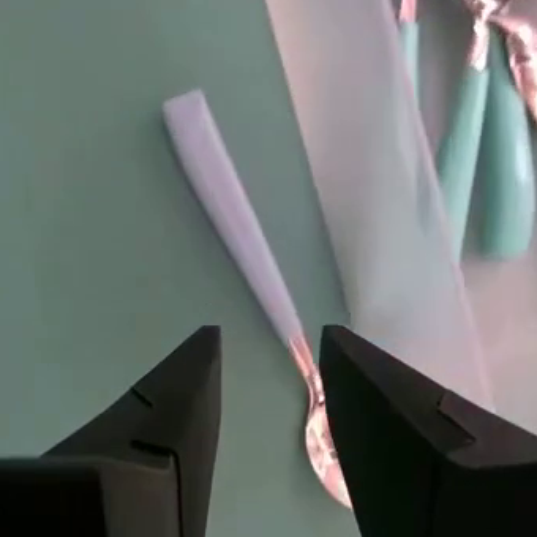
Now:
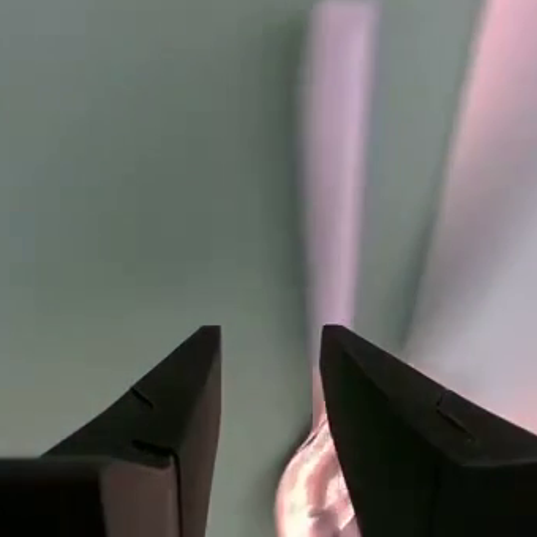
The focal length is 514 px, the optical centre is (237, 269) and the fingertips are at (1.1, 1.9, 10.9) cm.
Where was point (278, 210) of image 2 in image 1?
[213, 259]
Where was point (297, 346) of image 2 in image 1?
[279, 351]
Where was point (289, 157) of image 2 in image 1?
[200, 216]
